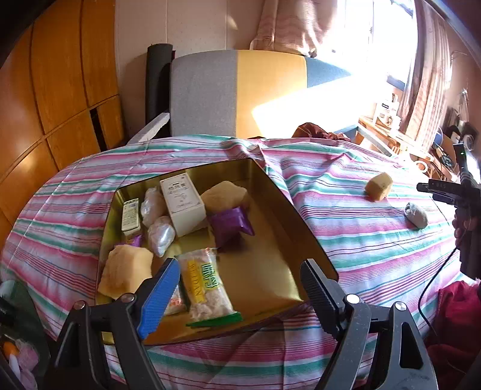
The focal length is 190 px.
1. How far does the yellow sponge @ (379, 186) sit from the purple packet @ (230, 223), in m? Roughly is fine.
0.36m
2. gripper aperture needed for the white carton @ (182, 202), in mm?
52mm
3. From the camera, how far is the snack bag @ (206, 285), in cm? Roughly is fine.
19cm
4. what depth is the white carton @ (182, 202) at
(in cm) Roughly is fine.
26cm
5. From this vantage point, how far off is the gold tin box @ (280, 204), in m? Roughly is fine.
0.29m
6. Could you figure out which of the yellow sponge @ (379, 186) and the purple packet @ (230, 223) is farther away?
the yellow sponge
